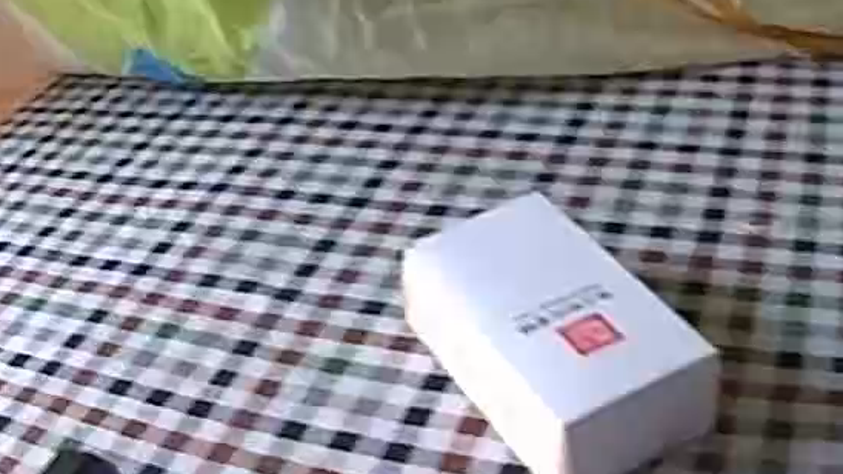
estimated width of the small white box: 0.047m
depth of the small white box: 0.206m
